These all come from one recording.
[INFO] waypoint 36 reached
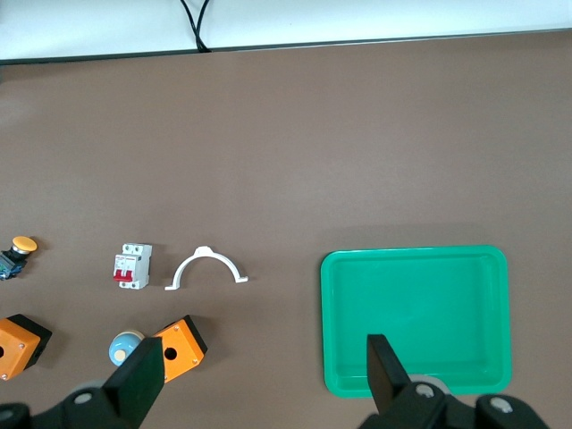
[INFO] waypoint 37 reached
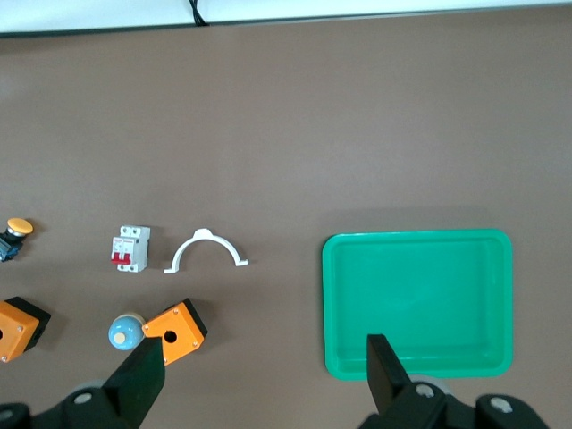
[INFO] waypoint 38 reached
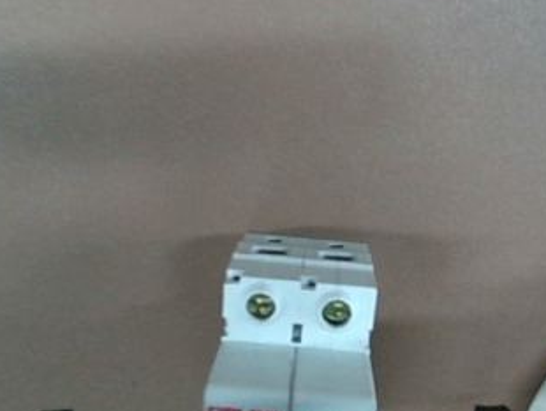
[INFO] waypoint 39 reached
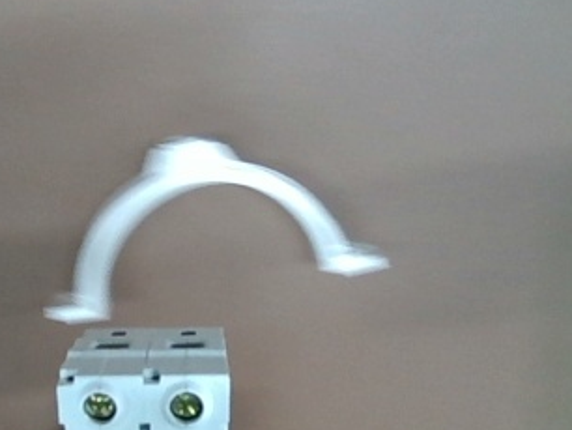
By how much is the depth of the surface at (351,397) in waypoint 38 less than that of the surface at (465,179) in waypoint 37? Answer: 47.7 cm.
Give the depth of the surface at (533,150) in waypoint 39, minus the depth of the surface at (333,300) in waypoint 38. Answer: 19.5 cm.
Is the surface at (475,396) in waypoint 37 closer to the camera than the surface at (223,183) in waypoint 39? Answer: No.
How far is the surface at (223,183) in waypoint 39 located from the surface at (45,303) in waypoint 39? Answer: 10.5 cm.
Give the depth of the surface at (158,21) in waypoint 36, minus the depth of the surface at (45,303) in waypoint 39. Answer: 30.8 cm.
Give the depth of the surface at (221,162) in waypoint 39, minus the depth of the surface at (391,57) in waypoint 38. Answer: 13.4 cm.
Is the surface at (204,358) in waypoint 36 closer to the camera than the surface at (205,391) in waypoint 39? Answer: No.
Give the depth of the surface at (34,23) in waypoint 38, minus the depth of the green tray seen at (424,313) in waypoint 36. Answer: -44.7 cm.
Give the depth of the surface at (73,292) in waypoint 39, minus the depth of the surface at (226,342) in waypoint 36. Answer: -30.5 cm.
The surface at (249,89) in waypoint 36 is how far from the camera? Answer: 65.1 cm.
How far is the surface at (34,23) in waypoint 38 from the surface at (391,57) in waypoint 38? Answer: 10.0 cm.
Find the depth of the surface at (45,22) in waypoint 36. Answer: 65.5 cm.
